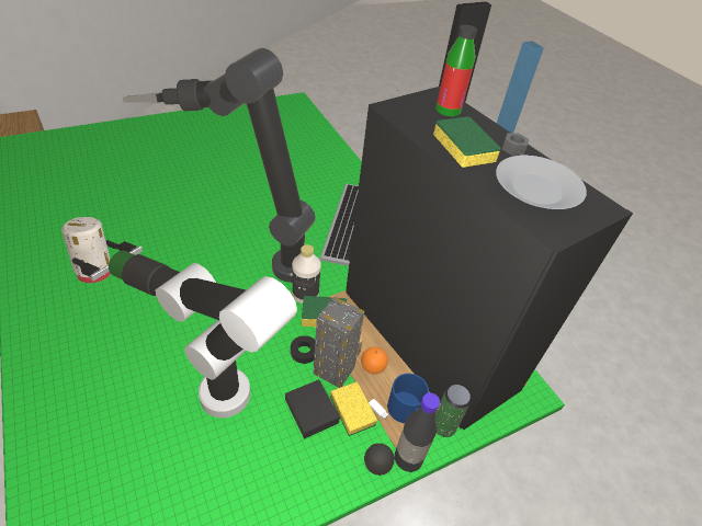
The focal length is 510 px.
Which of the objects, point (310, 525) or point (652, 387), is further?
point (652, 387)

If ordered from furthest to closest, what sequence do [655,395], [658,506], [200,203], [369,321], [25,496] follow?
[655,395] → [658,506] → [200,203] → [369,321] → [25,496]

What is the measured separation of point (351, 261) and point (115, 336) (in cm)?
58.3

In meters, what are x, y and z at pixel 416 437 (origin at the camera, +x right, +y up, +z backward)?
(0.119, -0.318, -0.921)

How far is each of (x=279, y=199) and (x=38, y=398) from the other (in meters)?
0.66

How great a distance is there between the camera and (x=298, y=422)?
1.05m

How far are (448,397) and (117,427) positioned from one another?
0.67 meters

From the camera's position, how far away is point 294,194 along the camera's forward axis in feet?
3.93

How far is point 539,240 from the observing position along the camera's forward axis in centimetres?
72.9

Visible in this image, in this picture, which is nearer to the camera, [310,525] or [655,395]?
[310,525]

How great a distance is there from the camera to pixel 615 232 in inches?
31.83

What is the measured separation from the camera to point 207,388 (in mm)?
1075

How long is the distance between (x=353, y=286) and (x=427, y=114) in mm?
494

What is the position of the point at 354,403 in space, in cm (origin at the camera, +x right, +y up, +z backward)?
(0.8, -30.3, -109.0)

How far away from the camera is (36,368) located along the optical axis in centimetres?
111.0

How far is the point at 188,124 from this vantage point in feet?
6.06

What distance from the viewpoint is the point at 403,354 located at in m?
1.20

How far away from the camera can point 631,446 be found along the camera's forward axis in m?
2.09

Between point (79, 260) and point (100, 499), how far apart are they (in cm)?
47.2

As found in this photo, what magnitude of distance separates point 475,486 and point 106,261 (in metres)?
1.54

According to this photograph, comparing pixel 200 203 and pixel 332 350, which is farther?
pixel 200 203

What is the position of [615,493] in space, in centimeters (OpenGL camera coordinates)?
(101.6, -88.5, -194.3)

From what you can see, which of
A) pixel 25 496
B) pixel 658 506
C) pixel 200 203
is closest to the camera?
pixel 25 496
